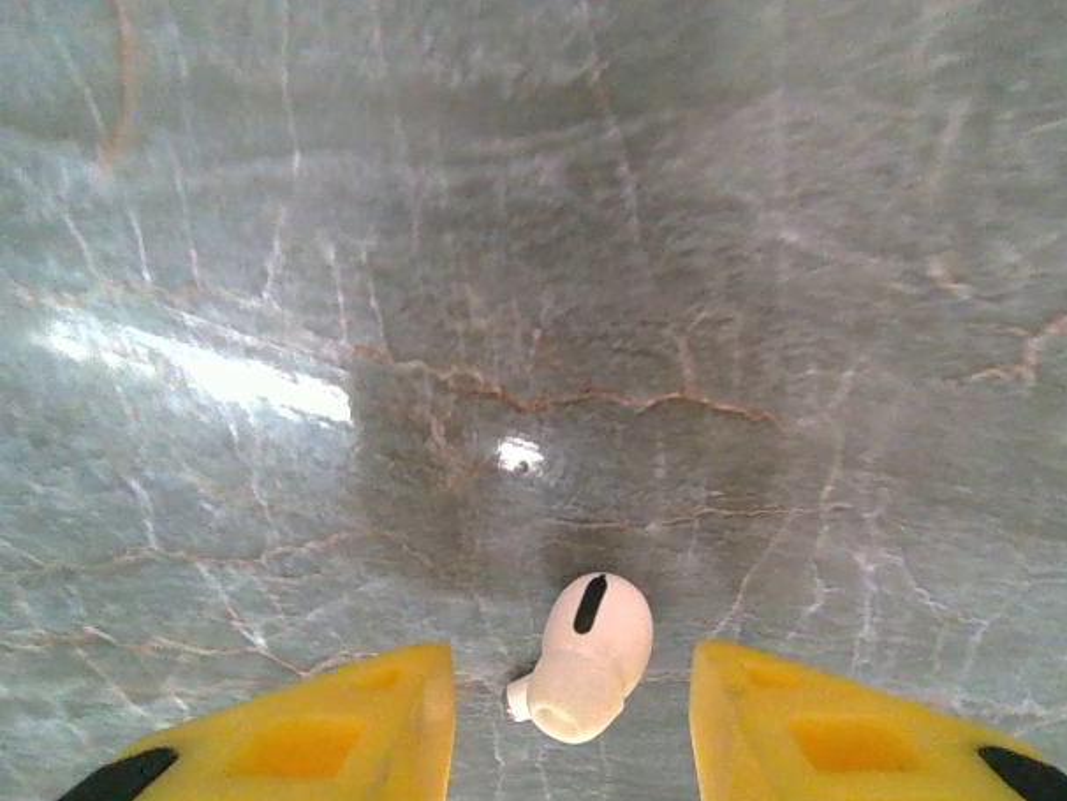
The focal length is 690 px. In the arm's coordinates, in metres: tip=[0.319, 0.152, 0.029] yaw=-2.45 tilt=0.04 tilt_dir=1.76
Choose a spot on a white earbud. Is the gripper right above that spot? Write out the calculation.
White earbud: at (597, 655)
Spot straight below the gripper: (573, 673)
Offset right in the picture ≈ 0.002 m
Offset up in the picture ≈ 0.004 m
Picture right, in the arm's axes = (cos(yaw), sin(yaw)) = (cos(-2.45), sin(-2.45)) = (-0.770, -0.638)
Picture up, in the arm's axes = (-sin(yaw), cos(yaw)) = (0.638, -0.770)
Move = offset right · picture right + offset up · picture up = 0.002 · (-0.770, -0.638) + 0.004 · (0.638, -0.770) = (0.001, -0.004) m
Target = tip + move = (0.319, 0.152) + (0.001, -0.004) = (0.320, 0.148) m
Distance to move = √(0.001² + (-0.004)²) = 0.004 m
Lined up (within 0.02 m)? 0.004 < 0.02, so yes
